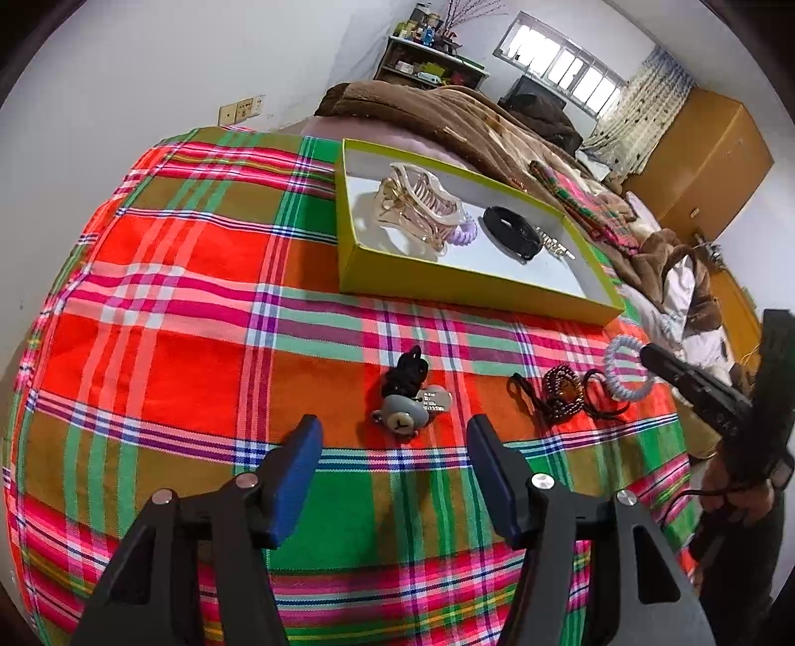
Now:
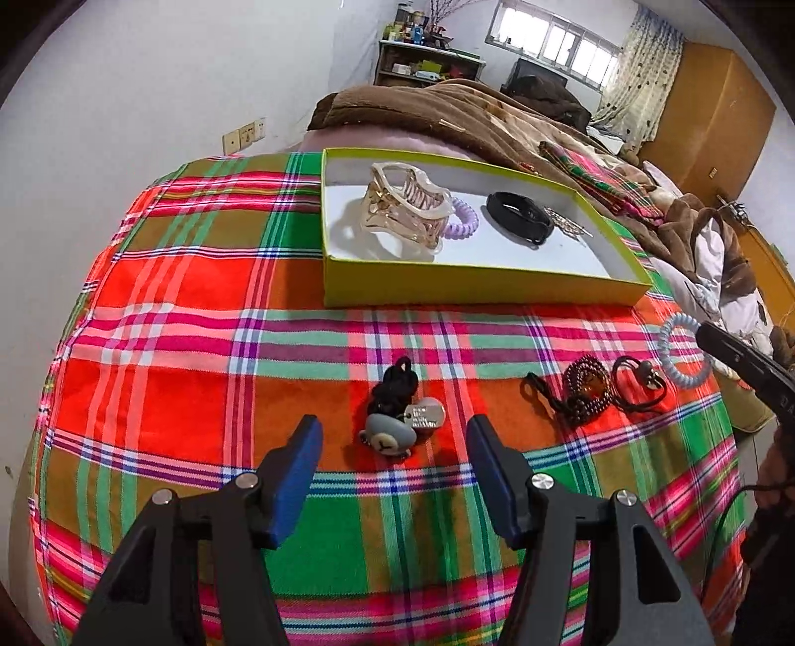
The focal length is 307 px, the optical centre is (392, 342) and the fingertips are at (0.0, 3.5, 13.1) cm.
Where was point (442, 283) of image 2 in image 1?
[447, 284]
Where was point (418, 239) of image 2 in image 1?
[426, 240]
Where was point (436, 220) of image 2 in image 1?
[447, 226]
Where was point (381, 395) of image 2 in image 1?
[395, 379]
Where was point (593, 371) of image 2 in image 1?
[568, 379]
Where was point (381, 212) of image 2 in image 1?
[395, 210]
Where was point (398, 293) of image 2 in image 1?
[408, 288]
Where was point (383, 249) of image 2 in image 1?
[392, 244]
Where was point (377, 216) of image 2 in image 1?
[390, 213]
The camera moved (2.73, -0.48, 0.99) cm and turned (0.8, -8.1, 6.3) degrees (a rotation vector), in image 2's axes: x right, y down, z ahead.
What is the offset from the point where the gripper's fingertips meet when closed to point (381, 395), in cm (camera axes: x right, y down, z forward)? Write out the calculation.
Match in image 1: (395, 379)
Lens distortion: small
With the camera's turn undone = (395, 379) rotated by (-0.8, 8.1, -6.3) degrees = (443, 381)
Disparity in x = 443 - 381 = 62 px
Pixels from centre = 443 - 392 = 51 px
Depth = (focal length · move right - pixels from centre · move ahead) / disparity = (307 · 2.73 - 51 · 0.99) / 62 = (838.11 - 50.49) / 62 = 787.62 / 62 = 12.7 cm
Right of the camera = (x - centre x) · depth / focal length = (381 - 392) · 12.7 / 307 = -0.5 cm
Down from the camera = (y - centre y) · depth / focal length = (395 - 342) · 12.7 / 307 = 2.2 cm
From the fingertips = (right, down, depth) - fingertips = (-0.5, 2.2, 12.7) - (0.0, 3.5, 13.1) = (-0.5, -1.3, -0.4) cm
Between the fingers? maybe
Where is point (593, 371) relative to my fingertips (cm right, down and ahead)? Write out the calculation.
Match in image 1: (568, 379)
Lens distortion: too large to triangulate
Depth by eye ≈ 16.0 cm
Right of the camera ≈ 12.4 cm
Down from the camera ≈ 1.8 cm
From the fingertips = (right, down, depth) - fingertips = (12.4, 1.8, 16.0) - (0.0, 3.5, 13.1) = (12.4, -1.7, 2.9) cm
Between the fingers? no
